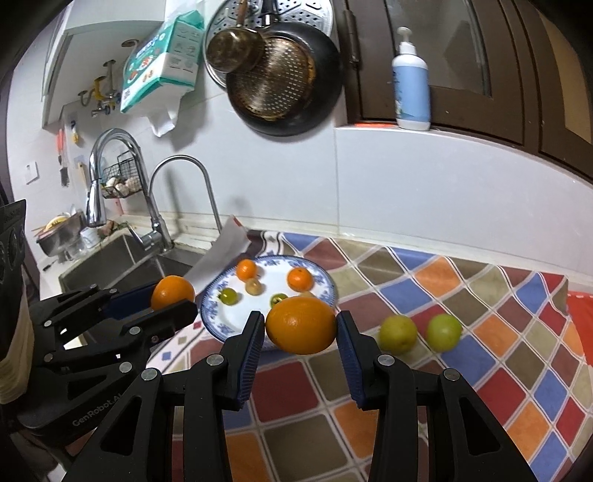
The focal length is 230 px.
<question>From the camera's point of view, which is nearer: pixel (x=351, y=322) or pixel (x=460, y=344)?</question>
<answer>Pixel (x=351, y=322)</answer>
<question>Could you estimate how far pixel (x=257, y=185) is from the camera?</question>
<answer>46.8 centimeters</answer>
<question>Is pixel (x=152, y=182) less than 80 centimeters out from the lens? Write 1 for yes and 0 for no.</question>
<answer>1</answer>
<question>Can you tell how far pixel (x=217, y=83) is from the camera?</question>
<answer>36.3 centimeters</answer>
<question>Quick check: how far is pixel (x=351, y=322) from pixel (x=257, y=185)?</question>
<answer>42.3 centimeters</answer>
<question>distance from camera to pixel (x=218, y=94)?</question>
<answer>37.9 centimeters</answer>
<question>How far back from the lens is pixel (x=245, y=95)?</question>
<answer>32.1 centimeters</answer>
<question>how far apart pixel (x=152, y=182) and pixel (x=460, y=344)</question>
<answer>56.5 centimeters</answer>
